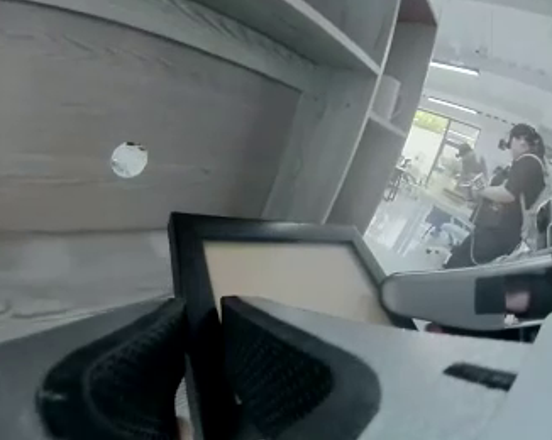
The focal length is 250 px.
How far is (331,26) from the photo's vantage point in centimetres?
24.6

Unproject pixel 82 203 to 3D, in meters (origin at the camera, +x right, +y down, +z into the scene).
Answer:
(-0.249, -0.013, 0.270)

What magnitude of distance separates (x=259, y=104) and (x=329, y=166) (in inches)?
6.24

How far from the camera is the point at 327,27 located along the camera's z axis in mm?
244

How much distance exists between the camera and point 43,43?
14.4 cm

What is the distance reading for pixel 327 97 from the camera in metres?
0.428

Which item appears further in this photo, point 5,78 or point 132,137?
point 132,137

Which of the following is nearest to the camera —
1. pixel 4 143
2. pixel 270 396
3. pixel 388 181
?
pixel 270 396

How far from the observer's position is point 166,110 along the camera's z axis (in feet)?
0.956

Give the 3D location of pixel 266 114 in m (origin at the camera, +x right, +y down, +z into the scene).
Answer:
(-0.010, -0.181, 0.421)

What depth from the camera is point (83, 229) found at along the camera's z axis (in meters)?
0.289

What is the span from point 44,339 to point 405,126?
69.3 centimetres

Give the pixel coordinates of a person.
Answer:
[507,192]

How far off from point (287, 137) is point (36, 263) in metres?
0.456

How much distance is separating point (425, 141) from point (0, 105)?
16.548ft

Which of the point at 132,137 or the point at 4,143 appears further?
the point at 132,137

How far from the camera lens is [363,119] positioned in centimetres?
39.7

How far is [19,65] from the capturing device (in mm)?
138
